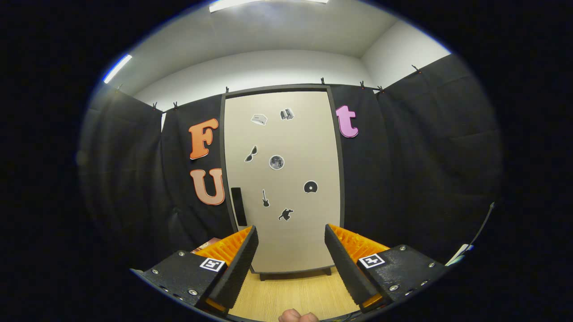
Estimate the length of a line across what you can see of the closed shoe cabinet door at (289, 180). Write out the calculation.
Physical span ≈ 38.1 cm
Edge pixels: (227, 185), (343, 176)
Span in the image = √((343 − 227)² + (185 − 176)²) = 116 px
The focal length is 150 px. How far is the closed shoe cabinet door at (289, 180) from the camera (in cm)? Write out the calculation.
Depth = focal length × physical span / span in the image = 150 × 38.1 / 116 = 49.3 cm
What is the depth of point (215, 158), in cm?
95.9
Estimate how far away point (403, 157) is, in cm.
89.7
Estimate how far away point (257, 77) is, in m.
1.203
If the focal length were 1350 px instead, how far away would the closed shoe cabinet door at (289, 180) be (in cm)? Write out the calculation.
Depth = focal length × physical span / span in the image = 1350 × 38.1 / 116 = 443.4 cm
